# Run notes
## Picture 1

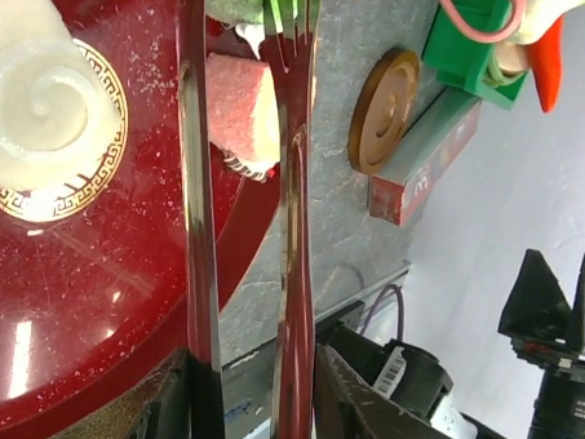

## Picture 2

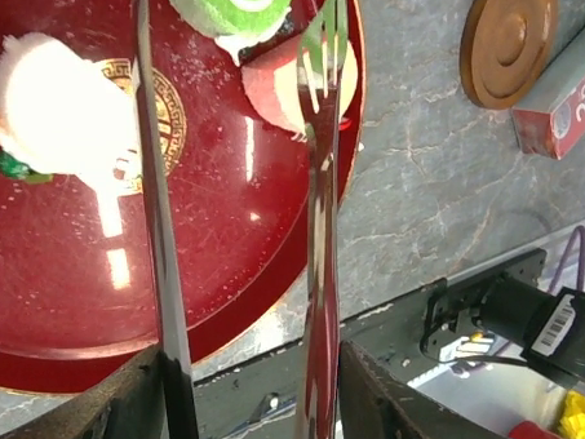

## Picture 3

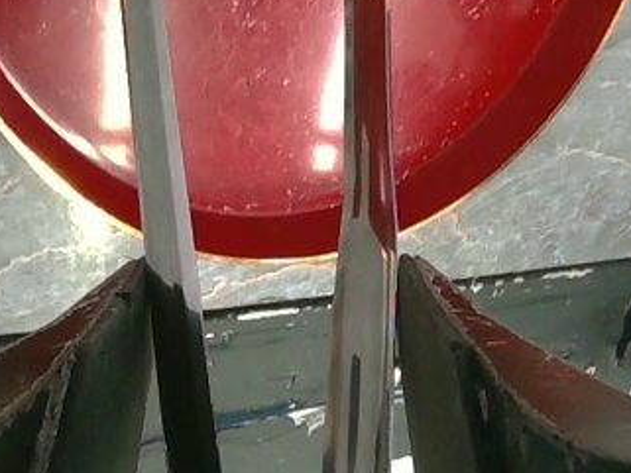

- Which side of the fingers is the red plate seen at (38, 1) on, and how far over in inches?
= 3.1 left
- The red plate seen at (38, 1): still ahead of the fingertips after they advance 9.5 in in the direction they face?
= No.
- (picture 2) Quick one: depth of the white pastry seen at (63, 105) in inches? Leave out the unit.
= 8.4
